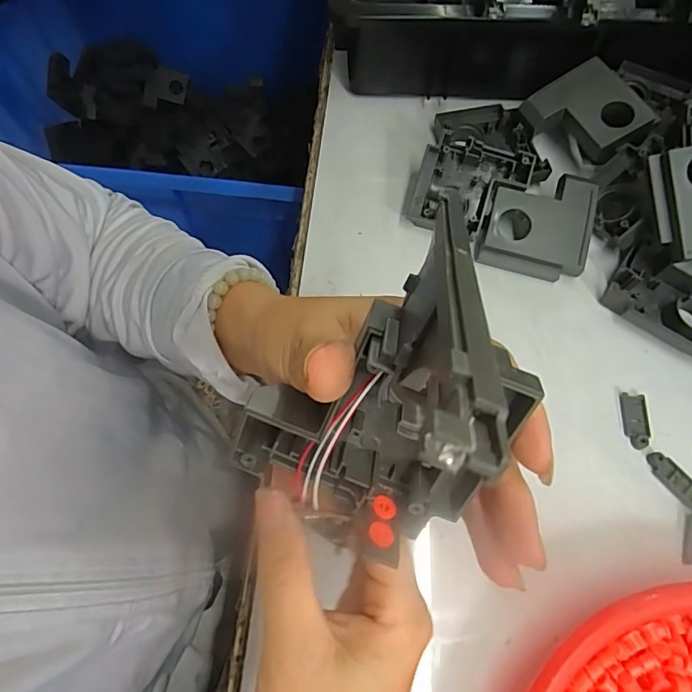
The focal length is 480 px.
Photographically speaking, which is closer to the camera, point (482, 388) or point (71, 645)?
point (482, 388)

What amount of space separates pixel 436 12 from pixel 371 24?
0.168 ft

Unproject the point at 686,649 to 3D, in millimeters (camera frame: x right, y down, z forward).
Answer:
(171, 149, 262)

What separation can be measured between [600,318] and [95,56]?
967mm

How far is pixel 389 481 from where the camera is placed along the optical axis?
0.631 ft

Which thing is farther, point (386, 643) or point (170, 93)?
point (170, 93)

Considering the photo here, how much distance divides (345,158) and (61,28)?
73.9 cm

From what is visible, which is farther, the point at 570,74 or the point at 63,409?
the point at 570,74

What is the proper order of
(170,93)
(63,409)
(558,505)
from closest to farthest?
(63,409) < (558,505) < (170,93)

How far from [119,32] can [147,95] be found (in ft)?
0.388

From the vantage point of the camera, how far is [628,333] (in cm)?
35.1

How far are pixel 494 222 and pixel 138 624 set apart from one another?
0.322 meters

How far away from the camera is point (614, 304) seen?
34.8 cm

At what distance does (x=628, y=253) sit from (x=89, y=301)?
1.268 ft

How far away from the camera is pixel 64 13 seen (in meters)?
0.797

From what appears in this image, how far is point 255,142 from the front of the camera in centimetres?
87.4

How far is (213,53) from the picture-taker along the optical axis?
87.0cm

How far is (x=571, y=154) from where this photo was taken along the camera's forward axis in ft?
1.356

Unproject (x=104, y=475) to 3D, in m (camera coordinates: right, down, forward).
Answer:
(-0.120, 0.062, 0.251)

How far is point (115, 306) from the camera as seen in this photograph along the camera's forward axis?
0.972 ft

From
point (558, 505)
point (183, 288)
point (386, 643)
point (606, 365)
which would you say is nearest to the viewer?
point (386, 643)

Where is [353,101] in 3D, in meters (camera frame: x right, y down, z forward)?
(0.007, -0.235, 0.433)

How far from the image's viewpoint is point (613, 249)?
14.98 inches
